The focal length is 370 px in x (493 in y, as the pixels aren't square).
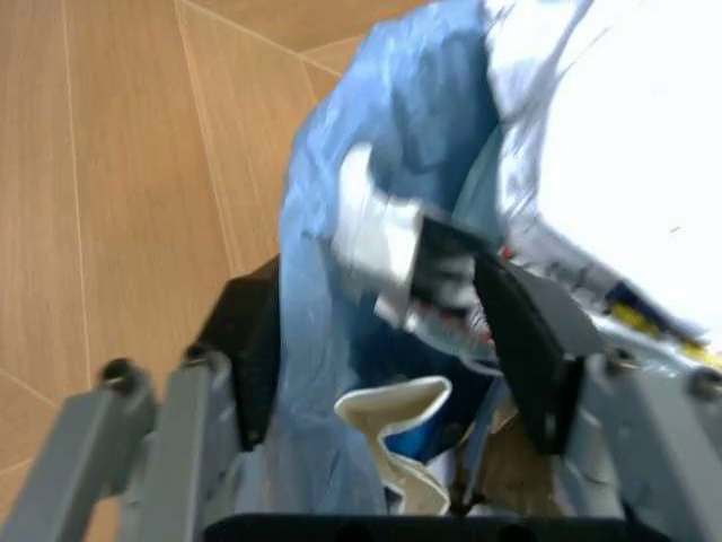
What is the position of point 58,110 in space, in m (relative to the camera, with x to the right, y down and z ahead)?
(-0.380, -0.155, 0.460)

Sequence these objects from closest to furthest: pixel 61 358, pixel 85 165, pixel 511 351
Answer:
pixel 511 351 < pixel 61 358 < pixel 85 165

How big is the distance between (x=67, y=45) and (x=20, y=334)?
314 millimetres

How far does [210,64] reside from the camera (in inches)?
19.79

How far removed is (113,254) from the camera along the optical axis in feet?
1.313

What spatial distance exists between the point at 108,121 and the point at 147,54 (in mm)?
95

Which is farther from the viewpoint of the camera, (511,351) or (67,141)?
(67,141)

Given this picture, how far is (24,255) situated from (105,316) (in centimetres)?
11.1

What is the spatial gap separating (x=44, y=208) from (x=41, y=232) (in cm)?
2.4

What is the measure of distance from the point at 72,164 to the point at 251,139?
0.211 m

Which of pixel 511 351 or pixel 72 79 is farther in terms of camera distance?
pixel 72 79

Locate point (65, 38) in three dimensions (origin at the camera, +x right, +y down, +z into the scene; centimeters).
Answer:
(-40.2, -24.2, 50.0)

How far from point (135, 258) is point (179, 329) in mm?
84

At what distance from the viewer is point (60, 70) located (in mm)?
482

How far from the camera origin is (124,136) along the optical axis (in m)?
0.454

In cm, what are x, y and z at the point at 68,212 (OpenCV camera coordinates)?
(-33.1, -5.2, 41.5)

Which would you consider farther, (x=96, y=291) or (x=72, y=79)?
(x=72, y=79)

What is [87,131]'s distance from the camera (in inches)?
17.79

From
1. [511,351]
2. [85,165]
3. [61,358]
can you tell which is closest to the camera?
[511,351]

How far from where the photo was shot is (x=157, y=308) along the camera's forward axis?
1.258 ft

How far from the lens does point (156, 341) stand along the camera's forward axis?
37.3 cm

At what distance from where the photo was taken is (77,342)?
0.367m

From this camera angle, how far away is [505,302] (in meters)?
0.116
